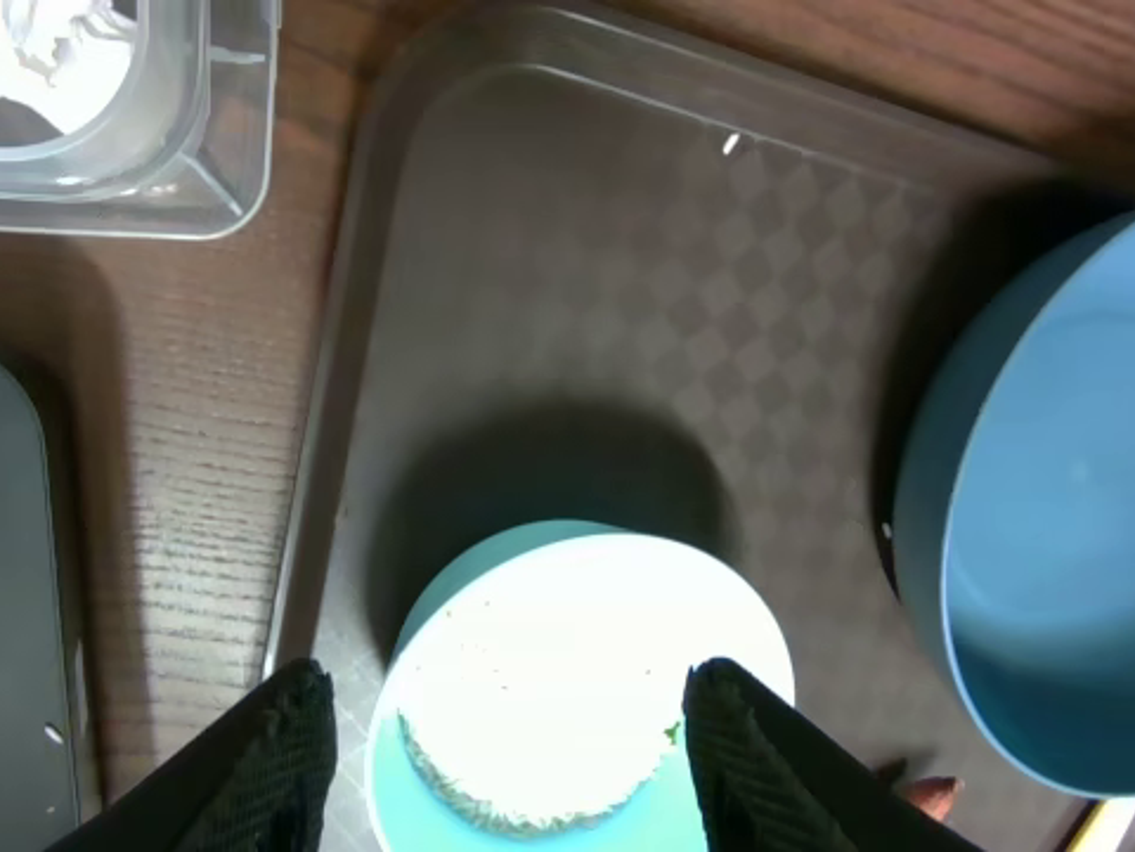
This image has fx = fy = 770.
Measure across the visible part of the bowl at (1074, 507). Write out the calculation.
Actual span ≈ 18.1 cm
Opposite edges: (1074, 240), (1074, 791)
Apparent span = 791 - 240 = 551 px
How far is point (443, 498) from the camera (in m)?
0.230
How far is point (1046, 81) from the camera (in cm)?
25.1
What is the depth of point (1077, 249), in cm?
22.4
